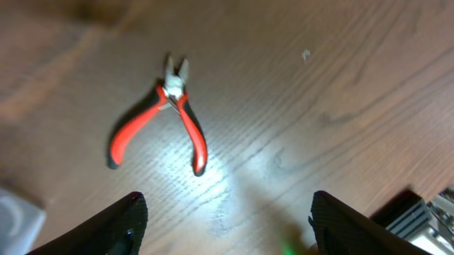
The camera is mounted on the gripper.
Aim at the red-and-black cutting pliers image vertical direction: Up
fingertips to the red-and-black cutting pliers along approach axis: 0.11 m
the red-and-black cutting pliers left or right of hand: Left
